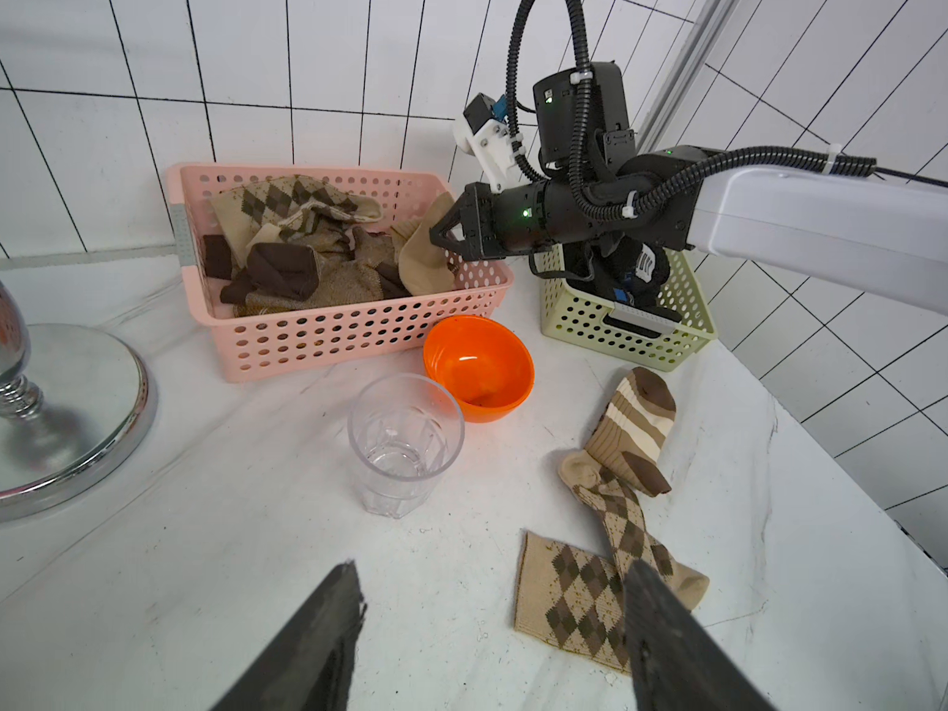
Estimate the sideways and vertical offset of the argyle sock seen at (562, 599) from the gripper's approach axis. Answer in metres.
right: 0.071, down: 0.239
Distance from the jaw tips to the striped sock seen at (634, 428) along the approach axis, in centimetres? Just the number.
31.2
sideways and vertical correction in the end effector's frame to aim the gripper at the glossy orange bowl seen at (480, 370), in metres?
right: 0.005, down: 0.133
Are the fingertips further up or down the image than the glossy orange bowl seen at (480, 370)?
down
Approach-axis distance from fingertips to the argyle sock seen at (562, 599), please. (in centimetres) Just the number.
15.1
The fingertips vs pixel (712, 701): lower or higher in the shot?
higher
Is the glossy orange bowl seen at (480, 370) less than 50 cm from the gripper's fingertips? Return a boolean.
true
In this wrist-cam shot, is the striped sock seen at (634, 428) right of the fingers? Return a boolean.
true
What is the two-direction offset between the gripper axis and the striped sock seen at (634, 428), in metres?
right: 0.178, down: 0.200
